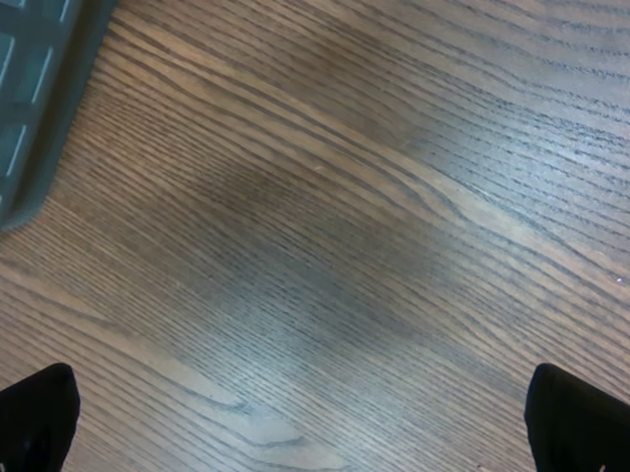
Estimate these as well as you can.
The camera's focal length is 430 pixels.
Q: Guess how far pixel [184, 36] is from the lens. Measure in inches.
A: About 8.2 in
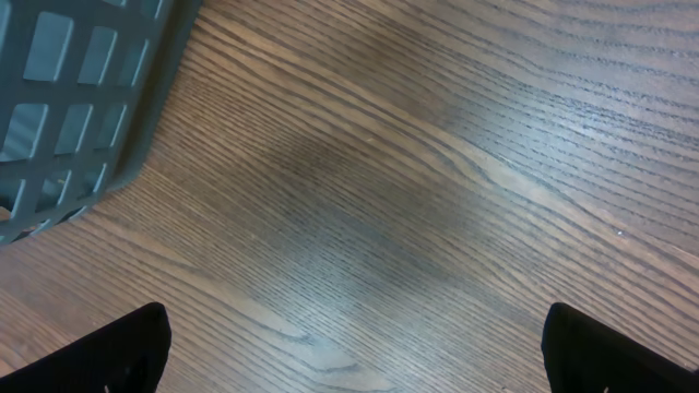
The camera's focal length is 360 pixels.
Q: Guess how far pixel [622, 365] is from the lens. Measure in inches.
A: About 2.6 in
